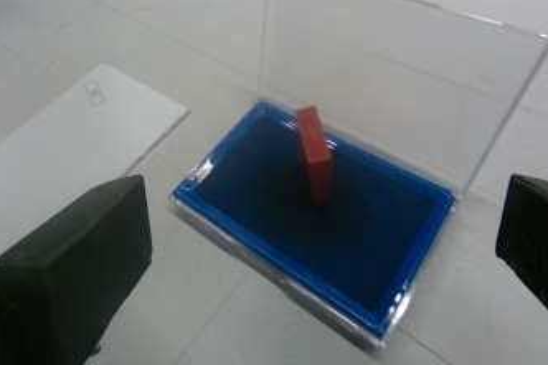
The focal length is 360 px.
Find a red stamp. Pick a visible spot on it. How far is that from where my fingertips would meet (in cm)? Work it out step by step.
Where the fingertips would meet: at (317, 194), depth ≈ 11.2 cm
Red stamp: at (316, 156), depth ≈ 15.8 cm
Ahead = object depth − fingertip depth = 15.8 − 11.2 = 4.6 cm
Right of the fingertips ≈ 0.3 cm
Down from the fingertips ≈ -1.3 cm
Distance = √(ahead² + right² + down²) = √(4.6² + 0.3² + (-1.3)²) = 4.8 cm
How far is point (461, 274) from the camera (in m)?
0.178
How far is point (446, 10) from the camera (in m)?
0.156
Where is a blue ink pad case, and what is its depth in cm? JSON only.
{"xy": [312, 223], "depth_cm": 18.5}
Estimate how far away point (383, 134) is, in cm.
22.3
